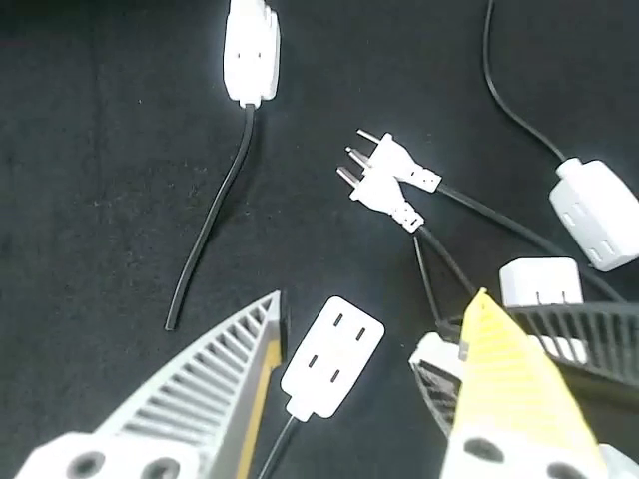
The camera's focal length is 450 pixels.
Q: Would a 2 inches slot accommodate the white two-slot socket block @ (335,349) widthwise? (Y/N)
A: Y
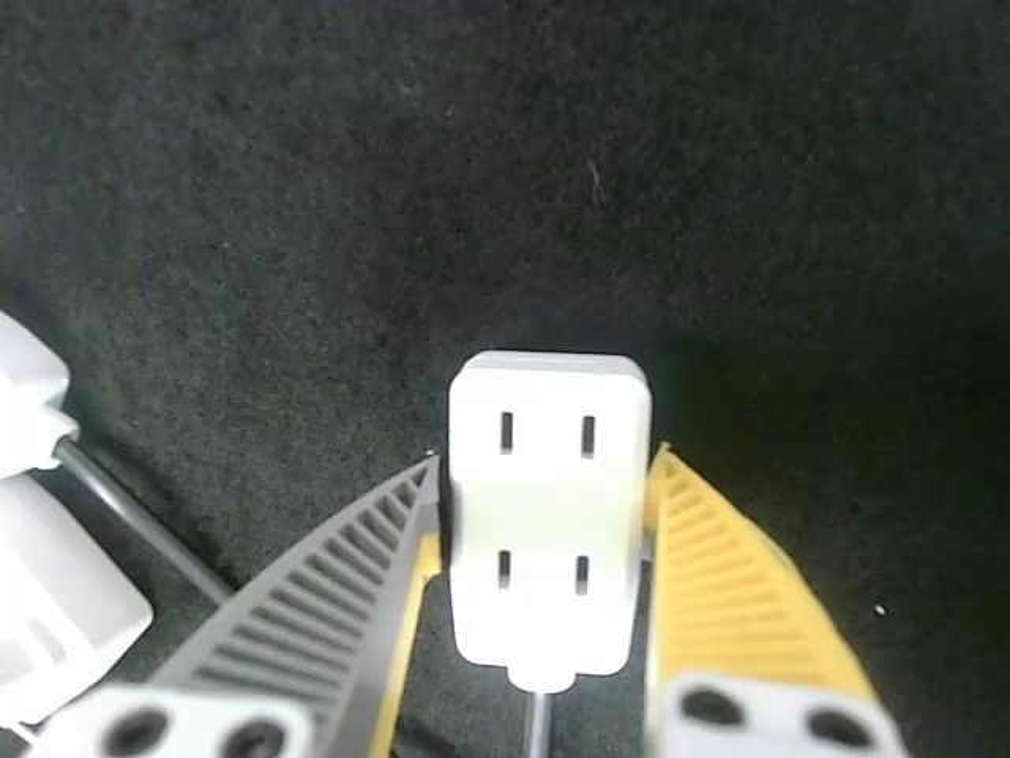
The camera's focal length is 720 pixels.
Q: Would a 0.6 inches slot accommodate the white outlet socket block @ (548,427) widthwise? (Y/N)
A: N
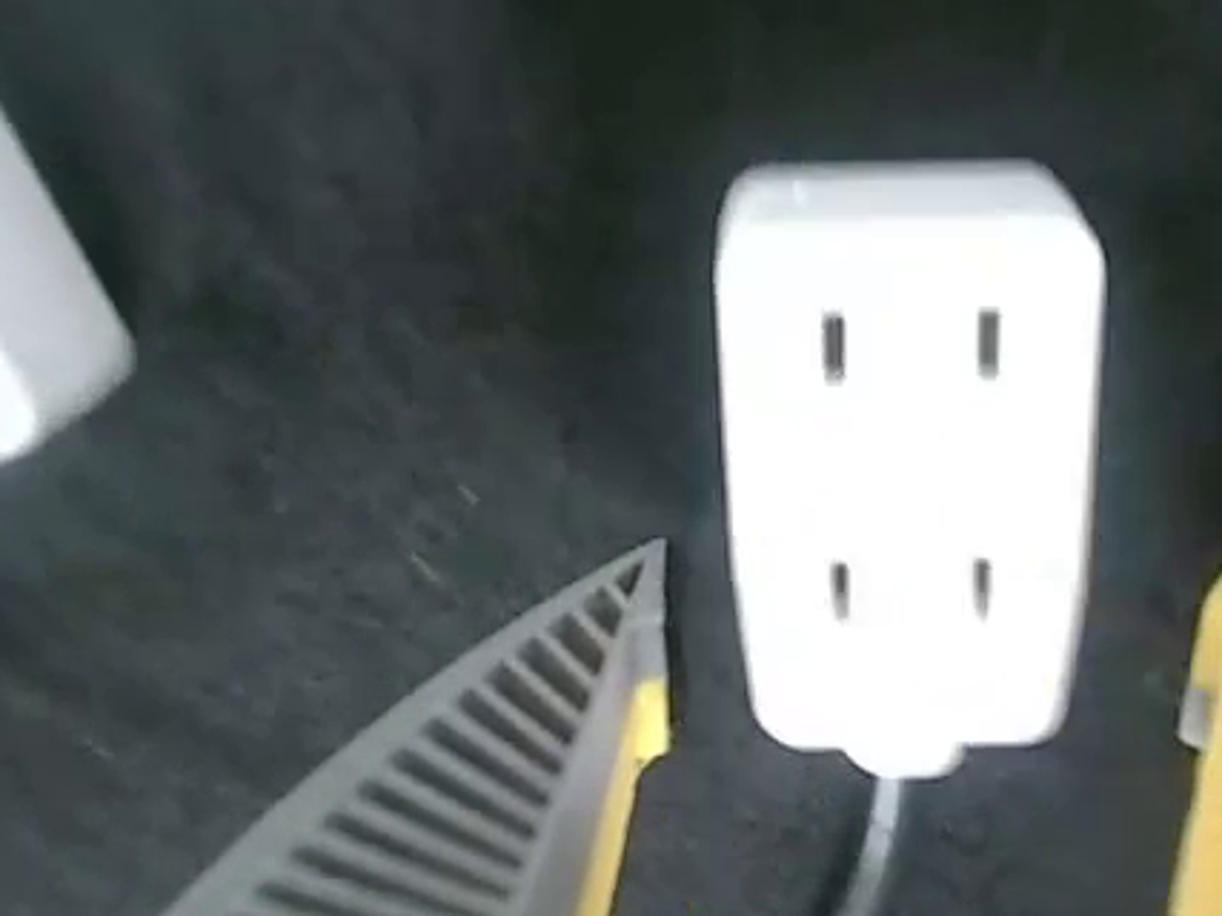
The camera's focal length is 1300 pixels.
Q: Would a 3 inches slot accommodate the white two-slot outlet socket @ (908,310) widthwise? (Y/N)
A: Y
